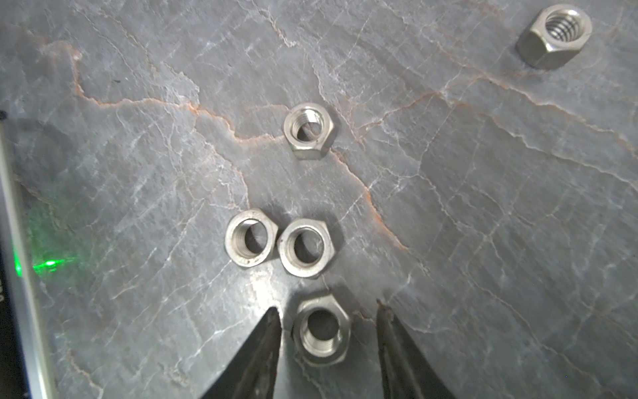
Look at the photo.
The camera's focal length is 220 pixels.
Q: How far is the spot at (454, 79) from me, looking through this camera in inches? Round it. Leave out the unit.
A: 5
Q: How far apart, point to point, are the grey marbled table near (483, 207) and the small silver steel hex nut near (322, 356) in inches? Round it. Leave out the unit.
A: 4
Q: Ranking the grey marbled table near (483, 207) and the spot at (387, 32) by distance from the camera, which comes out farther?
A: spot at (387, 32)
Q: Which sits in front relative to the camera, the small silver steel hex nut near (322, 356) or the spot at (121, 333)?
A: small silver steel hex nut near (322, 356)
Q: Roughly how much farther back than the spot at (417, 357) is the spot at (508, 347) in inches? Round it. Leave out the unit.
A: 1
